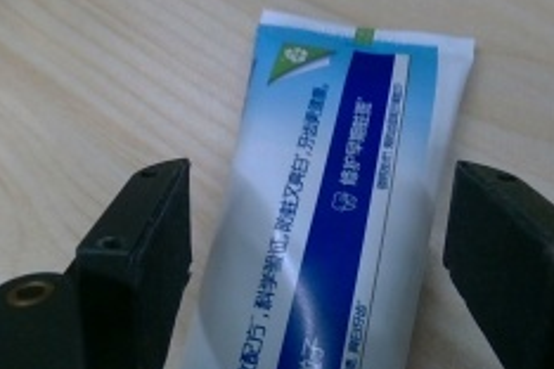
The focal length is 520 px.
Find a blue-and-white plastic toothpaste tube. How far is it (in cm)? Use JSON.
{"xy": [297, 353], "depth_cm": 11.0}
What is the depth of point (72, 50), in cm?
15.5
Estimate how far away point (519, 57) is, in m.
0.140
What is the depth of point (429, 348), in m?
0.115
